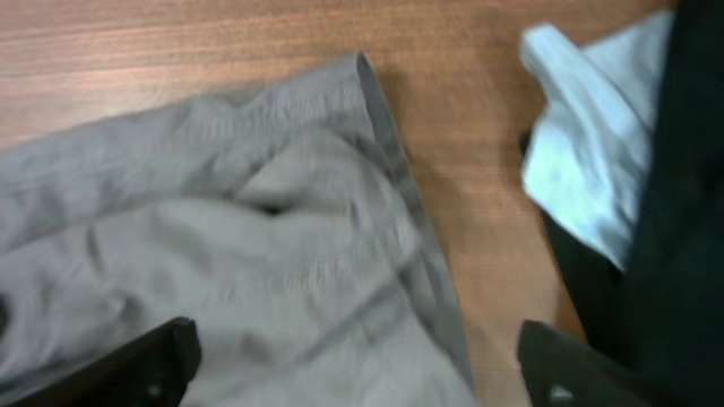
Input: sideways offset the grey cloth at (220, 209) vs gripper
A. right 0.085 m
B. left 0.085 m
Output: B
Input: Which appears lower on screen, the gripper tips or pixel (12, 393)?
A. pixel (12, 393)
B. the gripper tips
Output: A
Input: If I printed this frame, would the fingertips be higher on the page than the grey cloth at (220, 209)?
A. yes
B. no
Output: B
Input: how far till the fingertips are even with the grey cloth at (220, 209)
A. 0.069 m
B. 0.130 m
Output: B
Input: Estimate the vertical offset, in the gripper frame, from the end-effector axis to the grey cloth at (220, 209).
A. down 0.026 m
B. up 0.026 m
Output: A
